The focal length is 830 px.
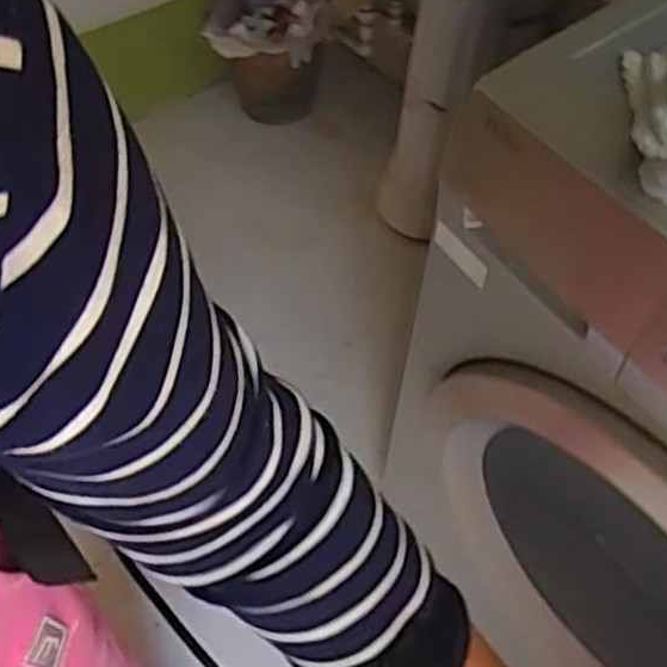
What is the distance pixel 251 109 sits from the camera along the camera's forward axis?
176.4 centimetres

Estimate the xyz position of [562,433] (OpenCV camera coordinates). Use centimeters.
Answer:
(18.7, 7.9, 71.9)

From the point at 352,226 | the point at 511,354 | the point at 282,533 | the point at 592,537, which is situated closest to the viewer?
the point at 282,533

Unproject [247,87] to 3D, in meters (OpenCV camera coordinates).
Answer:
(-0.177, -0.510, 1.671)

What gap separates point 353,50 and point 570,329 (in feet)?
4.236

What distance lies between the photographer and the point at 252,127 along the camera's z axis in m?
1.789

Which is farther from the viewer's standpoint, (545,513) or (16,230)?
(545,513)

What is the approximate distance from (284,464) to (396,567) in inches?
3.45

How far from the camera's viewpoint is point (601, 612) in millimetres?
911

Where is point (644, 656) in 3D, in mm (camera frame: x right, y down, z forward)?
(306, 314, 901)

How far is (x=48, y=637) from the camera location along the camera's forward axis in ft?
1.726

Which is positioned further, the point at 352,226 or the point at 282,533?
the point at 352,226

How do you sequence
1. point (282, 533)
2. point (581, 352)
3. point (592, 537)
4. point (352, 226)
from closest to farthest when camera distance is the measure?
1. point (282, 533)
2. point (581, 352)
3. point (592, 537)
4. point (352, 226)

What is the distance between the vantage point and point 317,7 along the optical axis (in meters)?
1.692

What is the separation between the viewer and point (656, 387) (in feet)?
2.049

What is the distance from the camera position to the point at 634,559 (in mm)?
827

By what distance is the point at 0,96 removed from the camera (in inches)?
6.12

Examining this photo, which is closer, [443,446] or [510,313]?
[510,313]

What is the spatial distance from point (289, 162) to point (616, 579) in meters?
1.112

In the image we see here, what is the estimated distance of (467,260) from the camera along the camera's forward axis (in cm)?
73.8

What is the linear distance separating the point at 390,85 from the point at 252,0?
0.376 m

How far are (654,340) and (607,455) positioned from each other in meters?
0.120

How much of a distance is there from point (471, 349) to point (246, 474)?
1.699 feet
